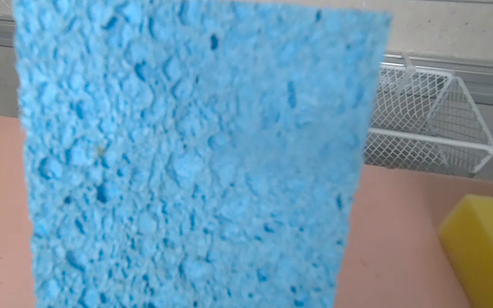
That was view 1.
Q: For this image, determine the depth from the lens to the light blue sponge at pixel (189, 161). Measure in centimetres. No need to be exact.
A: 6
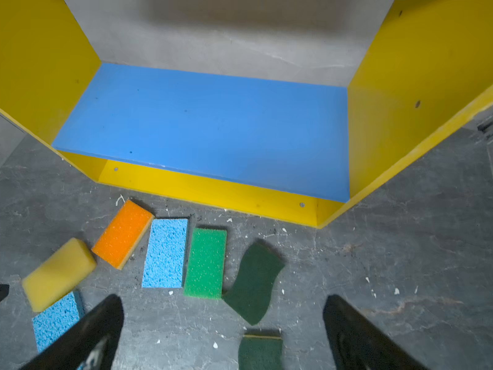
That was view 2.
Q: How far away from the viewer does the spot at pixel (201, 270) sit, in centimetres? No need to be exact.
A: 37
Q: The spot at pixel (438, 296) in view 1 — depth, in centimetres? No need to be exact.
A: 18
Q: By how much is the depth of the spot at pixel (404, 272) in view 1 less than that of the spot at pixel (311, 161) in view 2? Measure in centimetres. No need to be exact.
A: 14
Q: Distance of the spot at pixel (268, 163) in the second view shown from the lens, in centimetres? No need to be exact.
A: 32
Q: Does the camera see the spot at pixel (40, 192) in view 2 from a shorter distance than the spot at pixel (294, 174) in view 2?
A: no
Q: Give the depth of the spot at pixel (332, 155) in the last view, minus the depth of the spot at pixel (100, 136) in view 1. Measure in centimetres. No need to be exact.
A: 27
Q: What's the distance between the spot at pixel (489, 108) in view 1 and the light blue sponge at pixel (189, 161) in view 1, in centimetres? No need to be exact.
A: 42
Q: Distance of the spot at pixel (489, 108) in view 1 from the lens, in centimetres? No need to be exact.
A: 39
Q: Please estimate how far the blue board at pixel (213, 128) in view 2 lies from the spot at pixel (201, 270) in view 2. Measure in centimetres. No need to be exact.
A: 24
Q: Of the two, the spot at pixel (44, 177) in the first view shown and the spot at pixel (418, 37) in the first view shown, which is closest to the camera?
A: spot at pixel (44, 177) in the first view shown
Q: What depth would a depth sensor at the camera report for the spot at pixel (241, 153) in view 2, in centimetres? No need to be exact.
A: 33
